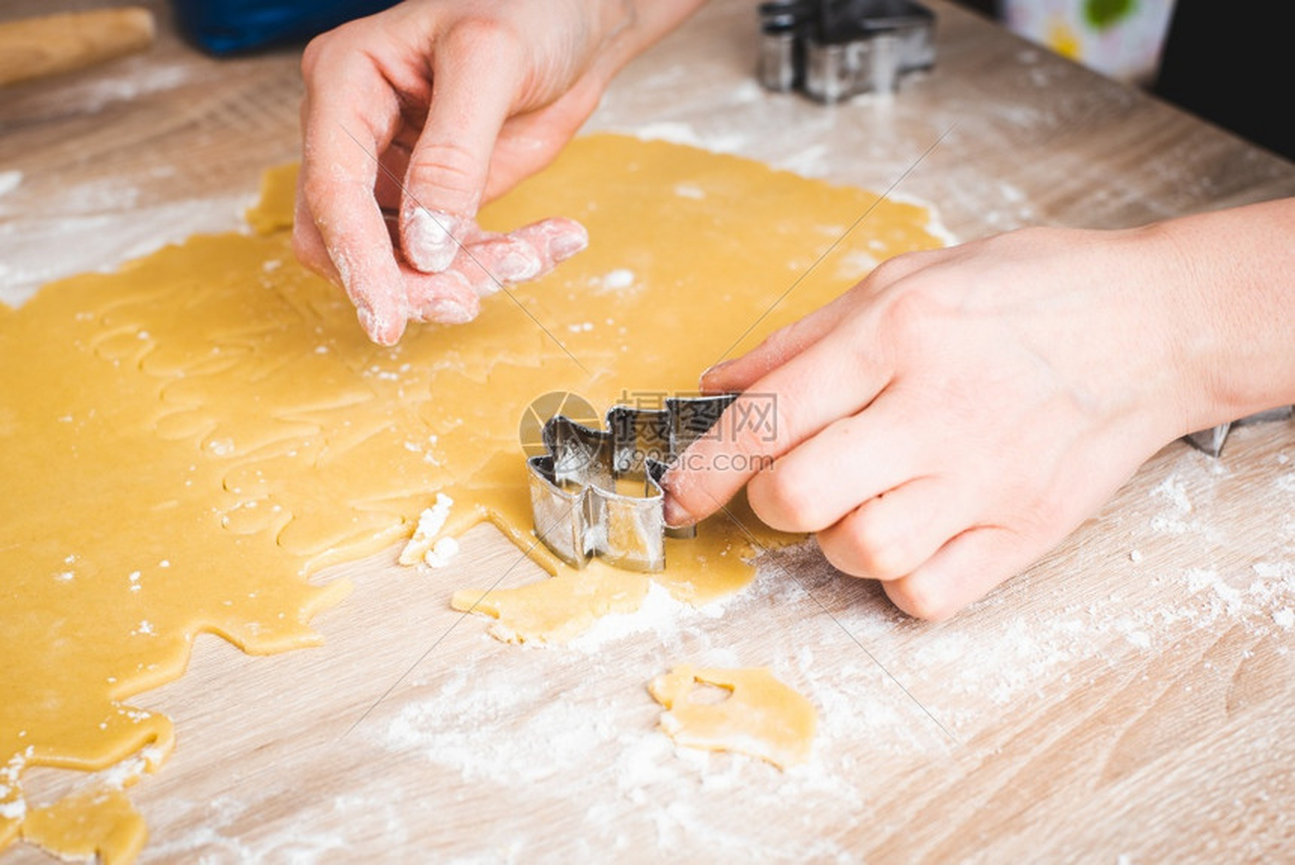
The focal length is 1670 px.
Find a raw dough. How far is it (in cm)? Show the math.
Position in the image: (737, 715)
Opposite edges: (648, 689), (813, 731)
Apparent span = √((813 − 648)² + (731 − 689)²) = 170 px
Physical span ≈ 3.8 cm
Distance from the camera = focal length × physical span / apparent span = 1670 × 3.8 / 170 = 37.3 cm
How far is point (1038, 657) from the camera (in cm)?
38.3
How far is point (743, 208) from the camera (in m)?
0.53
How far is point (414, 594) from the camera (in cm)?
40.4
